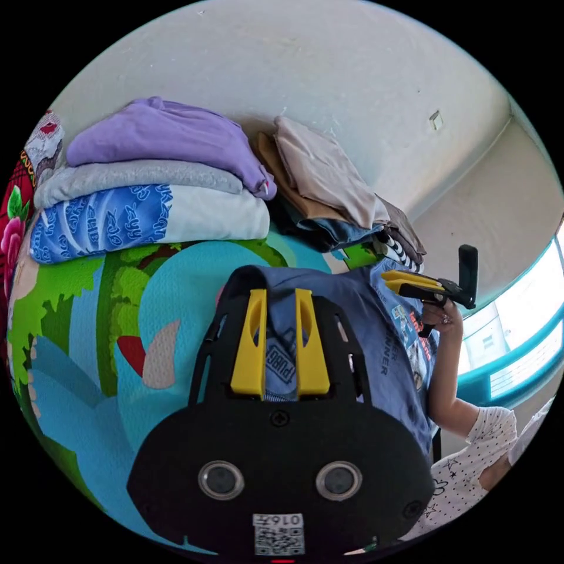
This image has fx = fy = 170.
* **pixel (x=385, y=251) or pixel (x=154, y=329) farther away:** pixel (x=385, y=251)
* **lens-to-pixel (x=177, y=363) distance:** 0.15 m
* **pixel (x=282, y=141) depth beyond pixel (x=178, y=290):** 0.12 m
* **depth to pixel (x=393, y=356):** 0.29 m
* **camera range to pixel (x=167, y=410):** 0.12 m
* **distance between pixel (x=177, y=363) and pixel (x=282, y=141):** 0.49 m
